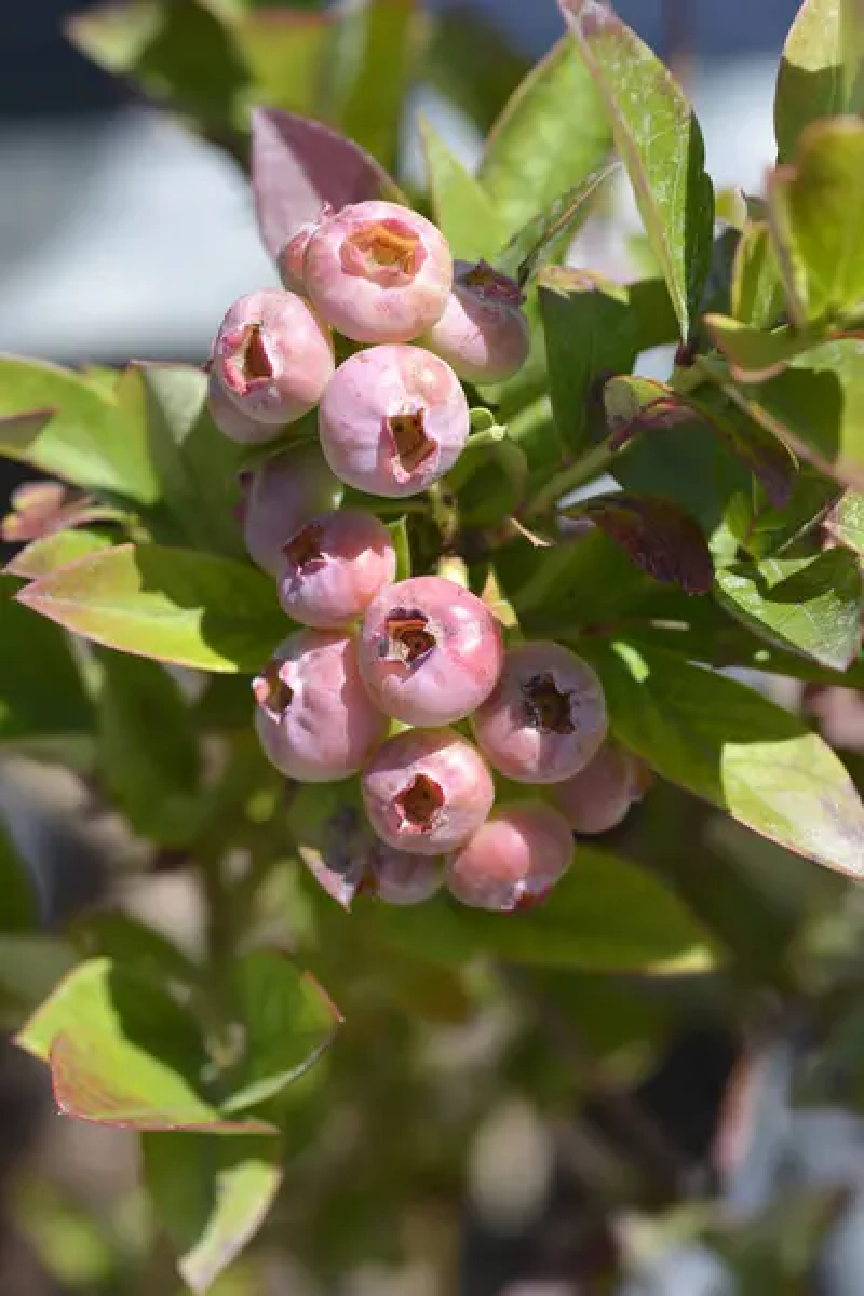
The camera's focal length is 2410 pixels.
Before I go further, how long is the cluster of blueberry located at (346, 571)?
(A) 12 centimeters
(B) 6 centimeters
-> B
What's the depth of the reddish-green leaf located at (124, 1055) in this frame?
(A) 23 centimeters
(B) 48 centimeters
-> A
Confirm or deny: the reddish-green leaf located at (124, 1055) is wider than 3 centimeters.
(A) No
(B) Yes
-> A
